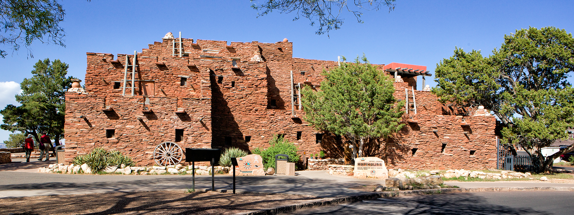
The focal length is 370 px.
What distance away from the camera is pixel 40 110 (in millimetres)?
34250

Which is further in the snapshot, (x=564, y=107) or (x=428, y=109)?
(x=428, y=109)

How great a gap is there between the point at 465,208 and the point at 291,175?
27.8 ft

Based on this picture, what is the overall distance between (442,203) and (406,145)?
39.3 ft

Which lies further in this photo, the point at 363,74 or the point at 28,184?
the point at 363,74

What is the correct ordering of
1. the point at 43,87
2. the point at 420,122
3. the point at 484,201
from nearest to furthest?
the point at 484,201, the point at 420,122, the point at 43,87

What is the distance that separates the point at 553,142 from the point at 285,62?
17148 mm

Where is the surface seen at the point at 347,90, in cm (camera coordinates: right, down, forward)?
(337, -93, 2025)

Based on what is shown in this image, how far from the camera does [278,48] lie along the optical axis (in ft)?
87.3

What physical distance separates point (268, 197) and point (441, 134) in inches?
621

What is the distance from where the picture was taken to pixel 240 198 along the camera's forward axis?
337 inches

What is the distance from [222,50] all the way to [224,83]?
13.4 feet

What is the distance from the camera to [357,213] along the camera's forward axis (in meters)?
7.73

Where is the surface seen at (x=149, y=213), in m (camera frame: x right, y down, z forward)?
(-2.48, 1.91, 6.56)

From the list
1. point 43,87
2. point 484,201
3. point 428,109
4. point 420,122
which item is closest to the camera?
point 484,201

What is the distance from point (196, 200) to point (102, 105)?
39.4 ft

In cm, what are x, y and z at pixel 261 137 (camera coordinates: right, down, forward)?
(-151, 177, 2177)

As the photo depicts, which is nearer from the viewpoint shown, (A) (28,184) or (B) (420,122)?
(A) (28,184)

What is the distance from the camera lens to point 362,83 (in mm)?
20312

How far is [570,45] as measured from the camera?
834 inches

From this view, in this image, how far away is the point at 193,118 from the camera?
61.2 ft

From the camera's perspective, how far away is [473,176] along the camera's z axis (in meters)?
15.9

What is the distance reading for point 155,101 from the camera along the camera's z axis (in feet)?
59.6
